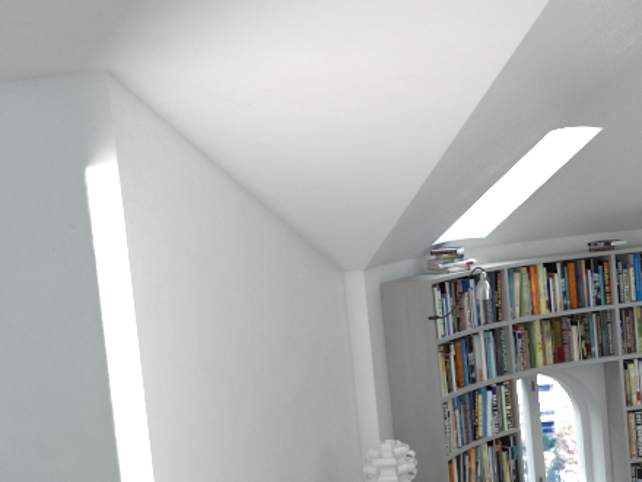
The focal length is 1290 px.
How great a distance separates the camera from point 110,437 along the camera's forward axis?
5803 mm

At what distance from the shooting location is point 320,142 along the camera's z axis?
20.5 ft

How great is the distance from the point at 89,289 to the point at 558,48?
235cm

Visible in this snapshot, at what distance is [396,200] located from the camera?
272 inches

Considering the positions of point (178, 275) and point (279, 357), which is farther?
point (279, 357)

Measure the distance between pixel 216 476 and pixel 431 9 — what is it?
2595 mm

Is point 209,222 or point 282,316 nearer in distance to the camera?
point 209,222

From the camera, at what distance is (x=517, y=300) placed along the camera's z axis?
9.06 meters

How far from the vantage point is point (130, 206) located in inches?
226

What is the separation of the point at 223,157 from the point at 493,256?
3378mm

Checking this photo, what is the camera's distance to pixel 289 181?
6757mm

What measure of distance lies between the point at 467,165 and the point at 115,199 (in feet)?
7.23

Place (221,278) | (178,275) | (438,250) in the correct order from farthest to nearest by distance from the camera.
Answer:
(438,250)
(221,278)
(178,275)

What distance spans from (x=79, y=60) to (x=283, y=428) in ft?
8.12

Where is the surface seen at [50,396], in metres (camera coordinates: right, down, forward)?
(-1.23, 0.71, 5.90)

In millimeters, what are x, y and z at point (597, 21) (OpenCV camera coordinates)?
(1247, -988, 5834)

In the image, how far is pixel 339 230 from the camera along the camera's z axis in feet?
24.3

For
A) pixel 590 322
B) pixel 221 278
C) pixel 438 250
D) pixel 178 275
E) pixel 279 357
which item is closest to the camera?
pixel 178 275

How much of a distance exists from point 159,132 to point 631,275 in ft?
14.8

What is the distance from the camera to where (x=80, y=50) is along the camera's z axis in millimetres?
5510

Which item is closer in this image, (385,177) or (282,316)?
(385,177)

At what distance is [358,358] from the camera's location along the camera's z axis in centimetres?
814

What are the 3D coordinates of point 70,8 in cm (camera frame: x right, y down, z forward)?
(-98, -91, 517)
